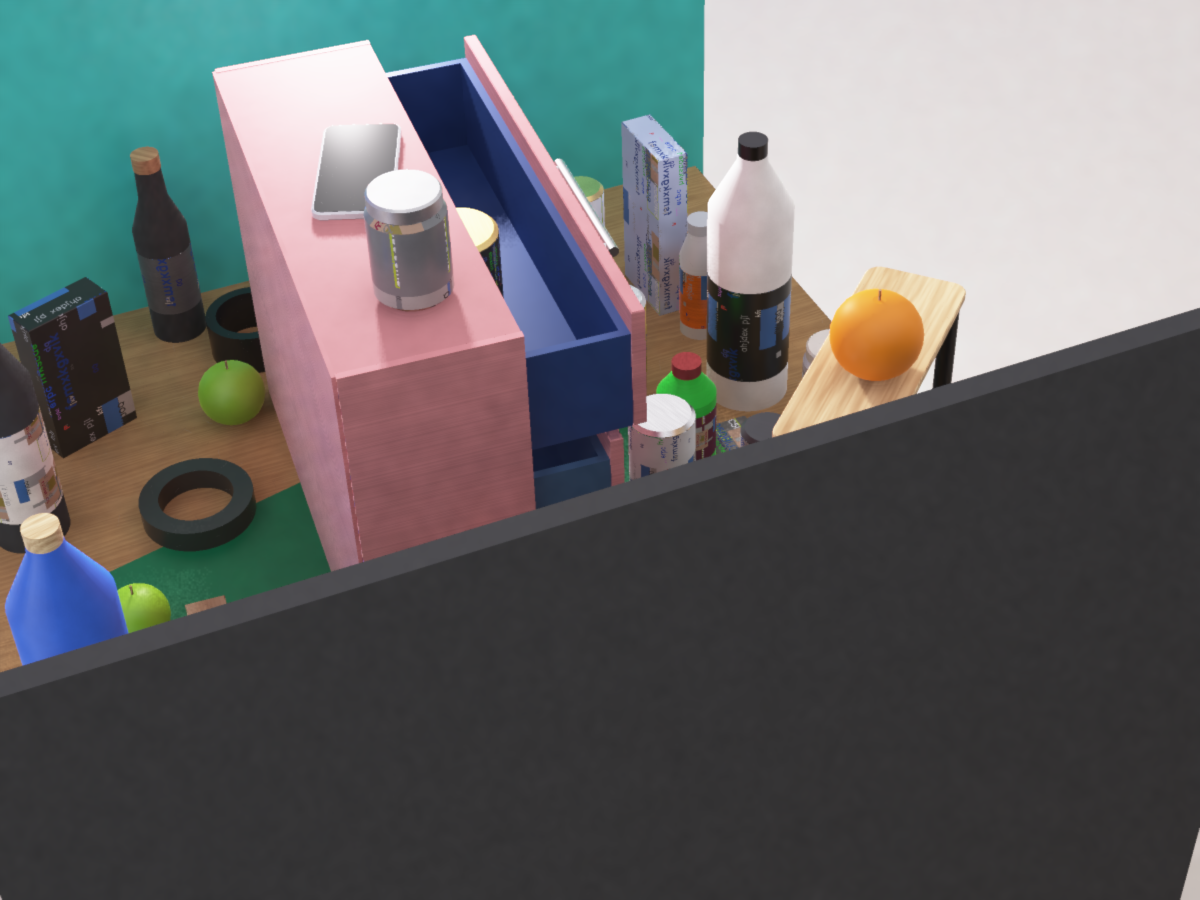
How far off is the jar at pixel (408, 240) from the bottle at pixel (165, 254)? Tell me briefly.

Roughly 0.69 m.

how far away is the jar at pixel (408, 240) from the camera in this shot
Answer in a sentence.

I'd estimate 1.52 m.

What's the depth to the bottle at pixel (165, 254)? Tell me briefly.

Roughly 2.13 m.

Can you measure the box at pixel (654, 210) to the point at (446, 286)? Tell me briefly.

Roughly 0.61 m.

Hey, which is nearer the camera, the point at (491, 55) or the point at (446, 286)? Answer in a sentence.

The closer one is the point at (446, 286).

